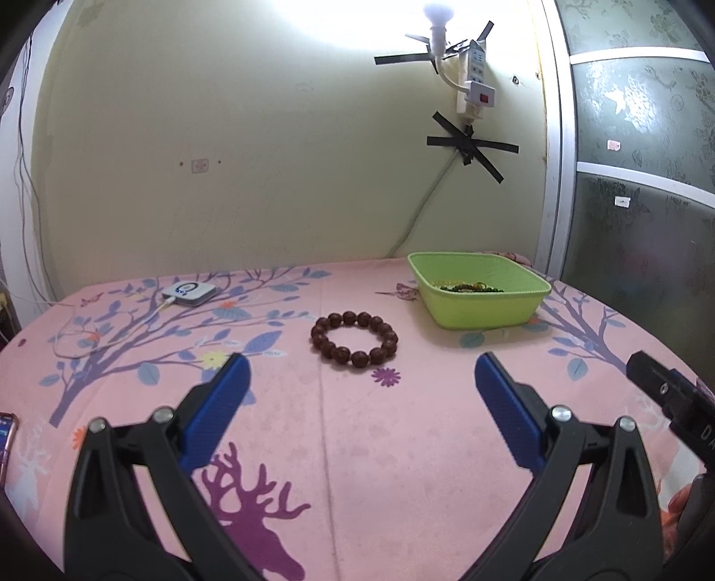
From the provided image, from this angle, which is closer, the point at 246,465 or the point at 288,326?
the point at 246,465

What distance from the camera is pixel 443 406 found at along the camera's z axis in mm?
202

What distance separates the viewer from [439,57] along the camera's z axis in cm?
33.7

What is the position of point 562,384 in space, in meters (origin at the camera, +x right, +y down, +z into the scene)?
(0.199, 0.098, 0.204)

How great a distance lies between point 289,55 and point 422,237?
441 mm

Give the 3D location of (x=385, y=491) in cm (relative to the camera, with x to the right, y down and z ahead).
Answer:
(1.5, 12.7, 13.4)

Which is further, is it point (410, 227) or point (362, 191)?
point (410, 227)

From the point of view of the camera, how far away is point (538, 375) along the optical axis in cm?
22.1

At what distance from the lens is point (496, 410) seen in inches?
3.37

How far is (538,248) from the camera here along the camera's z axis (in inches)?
23.65

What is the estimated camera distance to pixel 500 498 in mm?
117

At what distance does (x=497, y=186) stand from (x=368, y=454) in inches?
22.47

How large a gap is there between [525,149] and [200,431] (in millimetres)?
712

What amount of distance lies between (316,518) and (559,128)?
0.78 m

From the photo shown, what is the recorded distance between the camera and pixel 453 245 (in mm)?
556

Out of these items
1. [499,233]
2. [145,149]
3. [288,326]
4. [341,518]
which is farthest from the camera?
[499,233]

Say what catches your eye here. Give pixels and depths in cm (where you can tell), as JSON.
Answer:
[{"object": "bracelet", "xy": [355, 339]}, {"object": "pink sheet", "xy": [402, 447], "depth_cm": 16.7}, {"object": "green basket", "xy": [483, 308], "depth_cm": 28.4}]

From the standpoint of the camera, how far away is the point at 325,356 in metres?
0.26
